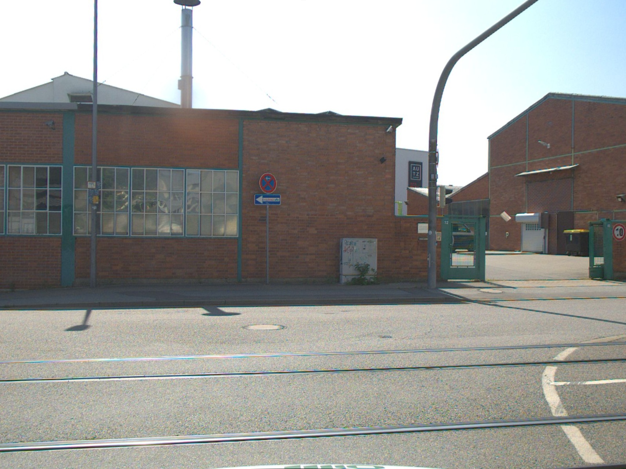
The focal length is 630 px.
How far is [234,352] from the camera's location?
8275mm

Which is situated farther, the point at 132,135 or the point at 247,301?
the point at 132,135

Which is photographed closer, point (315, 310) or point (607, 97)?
point (315, 310)

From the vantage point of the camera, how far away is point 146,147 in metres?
18.9

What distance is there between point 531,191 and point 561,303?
2351 cm

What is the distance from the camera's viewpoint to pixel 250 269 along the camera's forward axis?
19.5m

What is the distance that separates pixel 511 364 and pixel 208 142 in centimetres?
1356

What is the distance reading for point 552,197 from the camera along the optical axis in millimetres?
36495

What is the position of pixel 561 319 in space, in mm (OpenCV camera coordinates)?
(4701, 1543, 12068)

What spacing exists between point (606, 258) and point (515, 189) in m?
17.4

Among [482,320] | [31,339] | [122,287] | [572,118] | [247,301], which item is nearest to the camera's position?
[31,339]

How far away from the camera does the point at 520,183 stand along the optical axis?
39356mm

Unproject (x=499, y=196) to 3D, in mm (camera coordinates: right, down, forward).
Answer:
(12151, -2362, 41446)

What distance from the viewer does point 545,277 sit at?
22.6 m

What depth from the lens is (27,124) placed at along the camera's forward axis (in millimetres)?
18376

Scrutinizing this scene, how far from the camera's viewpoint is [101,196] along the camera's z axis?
61.5 ft

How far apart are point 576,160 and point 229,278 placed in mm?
23278

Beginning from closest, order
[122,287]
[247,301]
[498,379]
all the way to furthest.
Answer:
[498,379], [247,301], [122,287]

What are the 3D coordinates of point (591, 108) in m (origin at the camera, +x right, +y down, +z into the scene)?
(14.68, -6.35, 33.52)

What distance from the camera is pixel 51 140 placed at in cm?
1843

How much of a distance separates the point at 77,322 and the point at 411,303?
8.13 metres

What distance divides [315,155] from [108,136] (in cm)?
631

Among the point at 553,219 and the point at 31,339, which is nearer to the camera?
the point at 31,339
